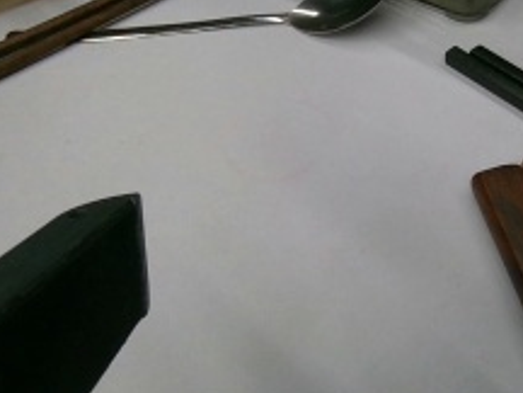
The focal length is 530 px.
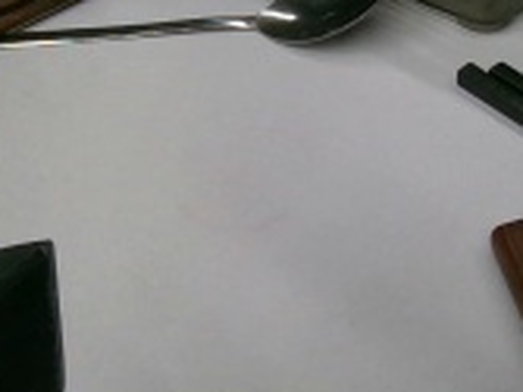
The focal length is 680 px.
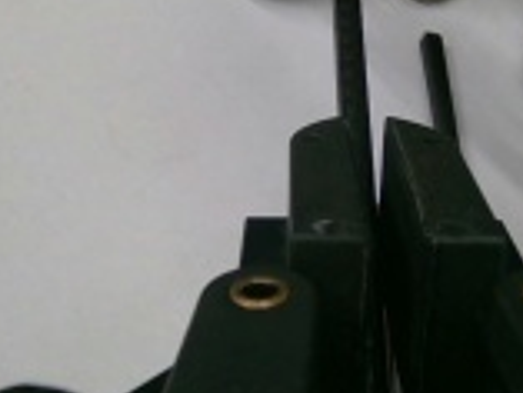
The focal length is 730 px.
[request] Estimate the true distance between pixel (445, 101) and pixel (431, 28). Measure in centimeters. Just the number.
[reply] 3.5
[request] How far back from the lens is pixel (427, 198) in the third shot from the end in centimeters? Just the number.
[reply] 15.9
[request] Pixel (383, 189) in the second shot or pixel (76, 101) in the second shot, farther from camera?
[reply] pixel (76, 101) in the second shot
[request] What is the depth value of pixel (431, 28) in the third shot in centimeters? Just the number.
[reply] 23.9
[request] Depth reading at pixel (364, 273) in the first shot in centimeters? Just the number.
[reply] 14.8
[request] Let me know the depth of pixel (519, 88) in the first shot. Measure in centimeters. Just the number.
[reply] 17.4
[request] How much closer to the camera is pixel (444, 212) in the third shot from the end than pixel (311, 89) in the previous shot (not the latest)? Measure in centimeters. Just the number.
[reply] 5.7
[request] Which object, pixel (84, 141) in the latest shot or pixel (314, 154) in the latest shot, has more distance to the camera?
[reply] pixel (84, 141) in the latest shot
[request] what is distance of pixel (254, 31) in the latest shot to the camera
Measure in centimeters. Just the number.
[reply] 24.8
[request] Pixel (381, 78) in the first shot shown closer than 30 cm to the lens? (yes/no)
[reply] Yes
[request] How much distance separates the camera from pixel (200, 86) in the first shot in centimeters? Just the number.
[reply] 21.6
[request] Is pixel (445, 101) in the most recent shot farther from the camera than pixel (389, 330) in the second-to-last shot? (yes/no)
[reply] Yes
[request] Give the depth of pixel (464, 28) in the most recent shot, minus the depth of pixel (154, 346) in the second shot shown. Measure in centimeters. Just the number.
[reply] 7.8
